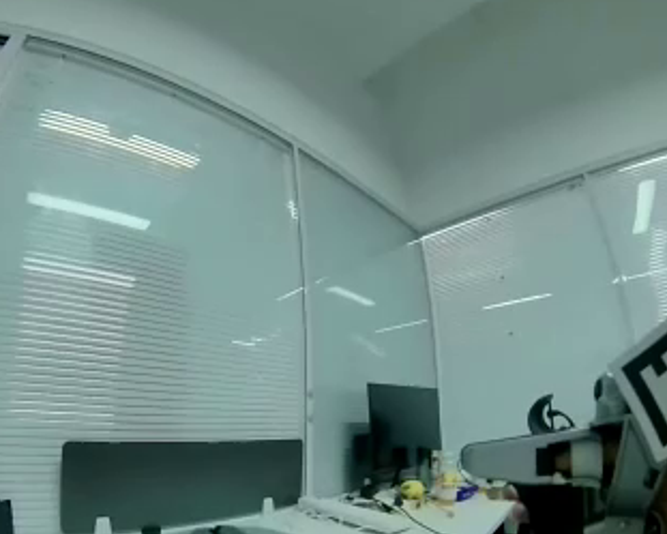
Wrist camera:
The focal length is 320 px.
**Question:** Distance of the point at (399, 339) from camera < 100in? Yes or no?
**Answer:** yes

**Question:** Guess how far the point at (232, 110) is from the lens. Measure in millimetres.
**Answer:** approximately 1350mm

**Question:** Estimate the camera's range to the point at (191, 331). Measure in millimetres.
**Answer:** approximately 868mm

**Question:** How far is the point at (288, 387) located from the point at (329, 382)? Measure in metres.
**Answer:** approximately 0.227m

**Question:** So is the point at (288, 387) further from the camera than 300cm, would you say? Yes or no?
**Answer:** no

